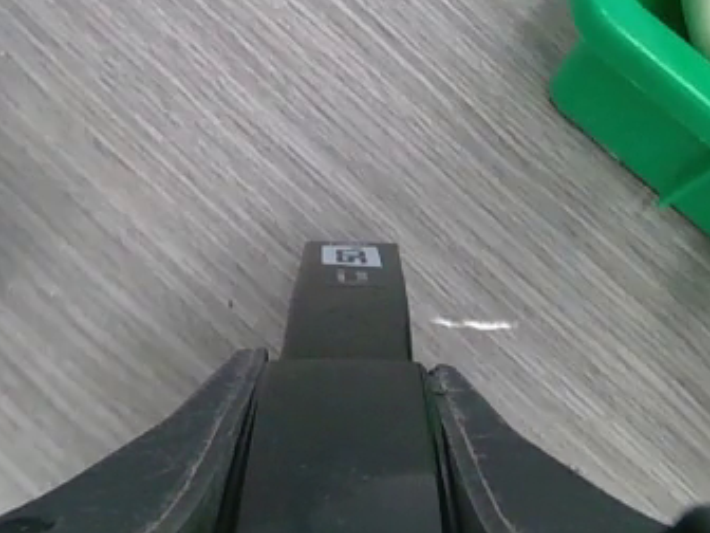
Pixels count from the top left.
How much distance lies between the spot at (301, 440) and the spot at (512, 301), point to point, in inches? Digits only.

5.7

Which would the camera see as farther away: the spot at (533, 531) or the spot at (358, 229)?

spot at (358, 229)

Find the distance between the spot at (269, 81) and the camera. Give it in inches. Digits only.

9.7

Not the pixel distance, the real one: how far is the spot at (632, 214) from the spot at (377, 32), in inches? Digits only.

3.9

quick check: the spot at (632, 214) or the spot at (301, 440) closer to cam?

spot at (301, 440)

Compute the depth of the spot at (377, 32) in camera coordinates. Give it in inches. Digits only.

10.2

